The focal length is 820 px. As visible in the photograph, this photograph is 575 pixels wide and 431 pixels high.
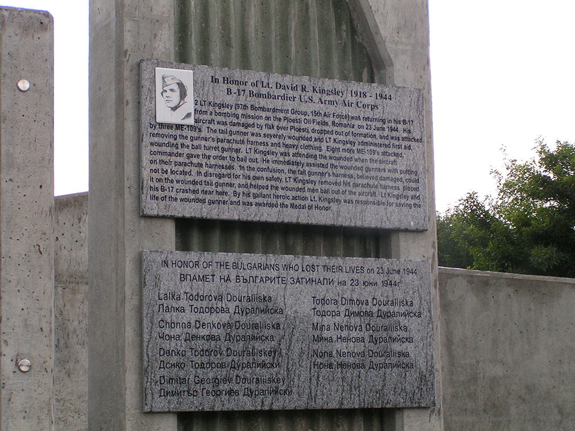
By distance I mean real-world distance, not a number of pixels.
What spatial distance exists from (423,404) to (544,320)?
88.7 inches

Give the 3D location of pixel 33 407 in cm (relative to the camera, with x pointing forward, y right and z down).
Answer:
(381, -118, 90)

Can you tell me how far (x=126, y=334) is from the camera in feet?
15.4

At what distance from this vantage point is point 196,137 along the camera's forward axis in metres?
4.99

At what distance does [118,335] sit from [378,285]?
65.9 inches

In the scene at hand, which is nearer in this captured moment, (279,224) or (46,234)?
(46,234)

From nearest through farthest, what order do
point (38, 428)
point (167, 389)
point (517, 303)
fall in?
1. point (38, 428)
2. point (167, 389)
3. point (517, 303)

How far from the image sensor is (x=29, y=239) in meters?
3.94

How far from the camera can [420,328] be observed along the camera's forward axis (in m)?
5.33

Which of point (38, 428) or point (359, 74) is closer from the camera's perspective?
point (38, 428)

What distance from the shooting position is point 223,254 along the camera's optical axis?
492cm

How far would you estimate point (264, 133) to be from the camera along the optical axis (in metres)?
5.18

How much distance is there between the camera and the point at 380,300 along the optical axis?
5.26 metres

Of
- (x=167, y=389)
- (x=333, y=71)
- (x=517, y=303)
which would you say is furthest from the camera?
(x=517, y=303)

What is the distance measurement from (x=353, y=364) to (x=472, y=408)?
6.80 feet

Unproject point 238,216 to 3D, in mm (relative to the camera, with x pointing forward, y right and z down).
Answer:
(5020, -302, 5)

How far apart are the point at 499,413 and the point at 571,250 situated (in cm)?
1120

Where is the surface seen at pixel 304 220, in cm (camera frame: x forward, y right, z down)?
(519, 11, 3)

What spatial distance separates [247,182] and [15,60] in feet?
5.29

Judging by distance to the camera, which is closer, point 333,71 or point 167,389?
point 167,389

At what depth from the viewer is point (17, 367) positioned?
12.4 feet

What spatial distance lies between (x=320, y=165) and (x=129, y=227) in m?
1.31

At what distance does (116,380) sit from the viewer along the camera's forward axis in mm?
4754
